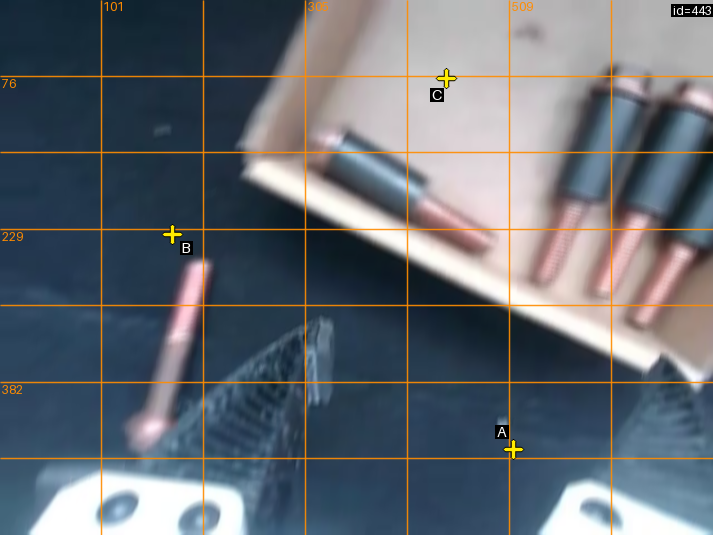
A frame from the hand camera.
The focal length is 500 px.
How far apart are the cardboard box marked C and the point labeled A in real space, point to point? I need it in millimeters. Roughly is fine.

146 millimetres

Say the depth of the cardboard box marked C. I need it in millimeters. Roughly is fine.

185 millimetres

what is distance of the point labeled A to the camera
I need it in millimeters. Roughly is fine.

203 millimetres

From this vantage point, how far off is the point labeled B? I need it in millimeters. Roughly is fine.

207 millimetres

